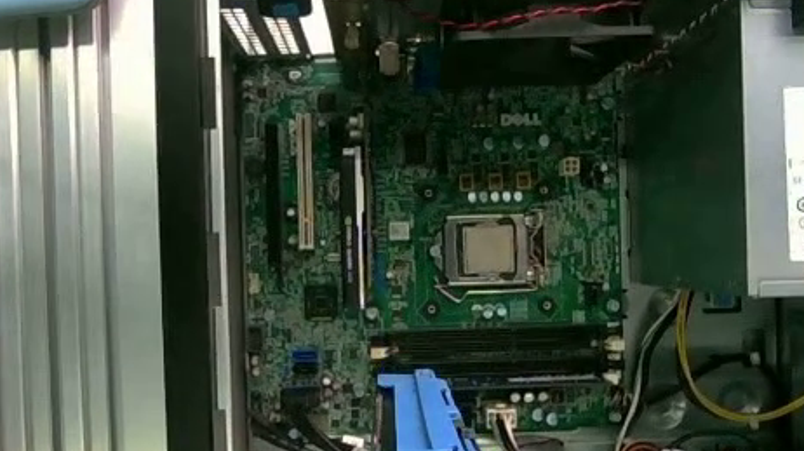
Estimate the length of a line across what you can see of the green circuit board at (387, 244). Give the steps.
Real size ≈ 24.2 cm
Endpoints: (246, 249), (620, 237)
Size in pixels = sqrt((620 - 246)^2 + (249 - 237)^2) = 374 px
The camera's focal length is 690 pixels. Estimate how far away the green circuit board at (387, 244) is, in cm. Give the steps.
Depth = focal length * real size / size in pixels = 690 * 24.2 / 374 = 44.6 cm
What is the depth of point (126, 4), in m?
0.458
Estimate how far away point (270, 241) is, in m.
0.441
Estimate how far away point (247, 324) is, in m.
0.443
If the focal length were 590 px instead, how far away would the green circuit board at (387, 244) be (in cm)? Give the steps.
Depth = focal length * real size / size in pixels = 590 * 24.2 / 374 = 38.2 cm
